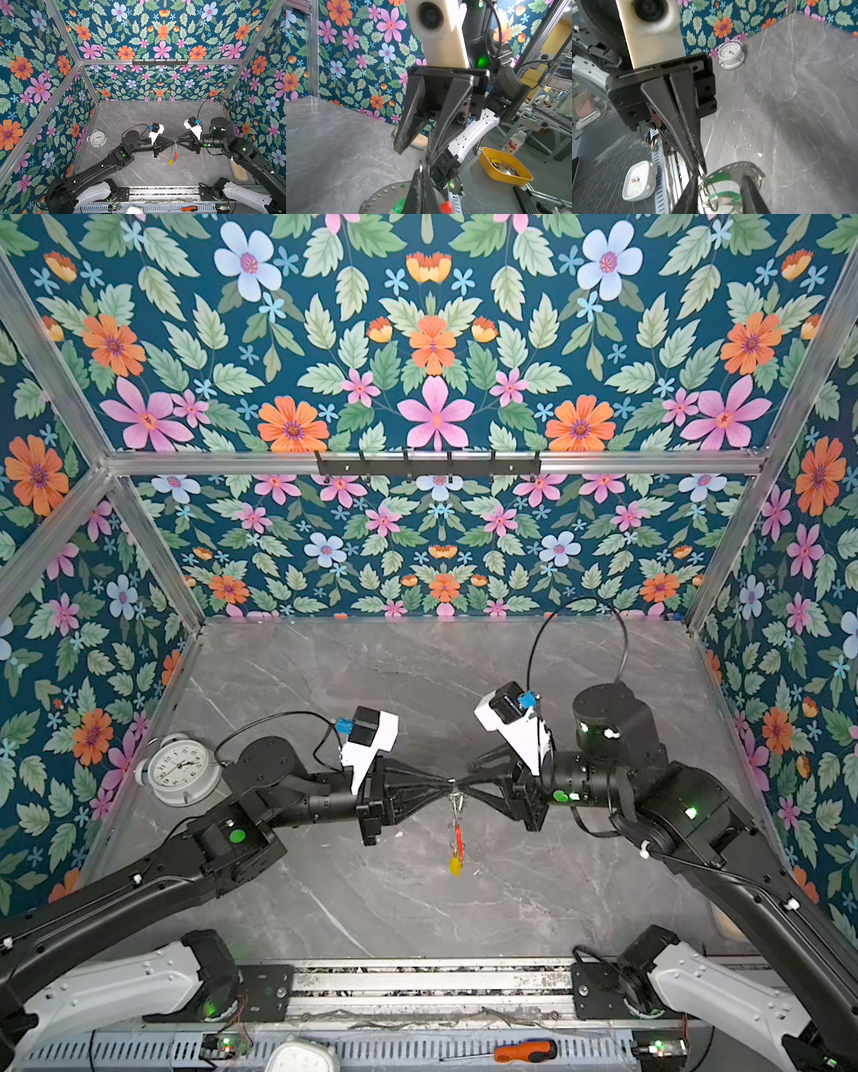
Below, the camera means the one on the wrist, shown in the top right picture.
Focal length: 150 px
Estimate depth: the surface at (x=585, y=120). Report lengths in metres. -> roughly 0.739 metres
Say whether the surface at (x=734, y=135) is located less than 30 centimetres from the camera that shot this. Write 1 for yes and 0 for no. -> 0
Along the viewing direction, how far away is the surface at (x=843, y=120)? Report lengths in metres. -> roughly 0.397 metres
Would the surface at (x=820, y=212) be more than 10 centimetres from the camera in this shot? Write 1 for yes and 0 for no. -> 1
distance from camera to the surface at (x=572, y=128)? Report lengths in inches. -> roughly 30.5 inches
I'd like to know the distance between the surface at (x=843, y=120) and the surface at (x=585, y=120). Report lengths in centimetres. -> roughly 101.3 centimetres
